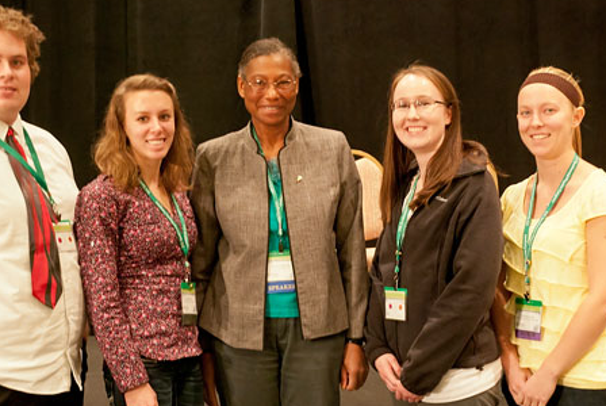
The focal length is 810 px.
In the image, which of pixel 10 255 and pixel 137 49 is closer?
pixel 10 255

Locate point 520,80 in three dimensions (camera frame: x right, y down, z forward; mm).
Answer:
(1260, -711, 4840)

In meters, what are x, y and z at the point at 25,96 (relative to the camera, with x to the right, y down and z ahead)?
(-0.71, -0.27, 2.05)

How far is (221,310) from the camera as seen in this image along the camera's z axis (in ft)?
7.25

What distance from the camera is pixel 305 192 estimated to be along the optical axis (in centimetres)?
222

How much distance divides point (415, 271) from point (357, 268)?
270mm

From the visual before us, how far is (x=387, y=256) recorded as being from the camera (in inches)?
83.6

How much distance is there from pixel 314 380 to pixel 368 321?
0.21 meters

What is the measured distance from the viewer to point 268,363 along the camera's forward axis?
218 cm

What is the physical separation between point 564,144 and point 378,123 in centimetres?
260

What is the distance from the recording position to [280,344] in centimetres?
219

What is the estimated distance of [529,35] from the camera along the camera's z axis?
4.85m

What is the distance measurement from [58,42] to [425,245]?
132 inches

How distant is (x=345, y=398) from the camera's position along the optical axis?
124 inches

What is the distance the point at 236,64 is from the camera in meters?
4.76

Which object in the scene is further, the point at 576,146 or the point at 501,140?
the point at 501,140

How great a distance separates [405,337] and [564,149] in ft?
2.06

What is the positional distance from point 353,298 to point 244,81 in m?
0.67

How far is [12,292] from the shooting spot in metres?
1.91

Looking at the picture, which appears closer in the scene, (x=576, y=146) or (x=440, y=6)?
(x=576, y=146)

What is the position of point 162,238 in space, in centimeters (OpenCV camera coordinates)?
(-37, 9, 210)
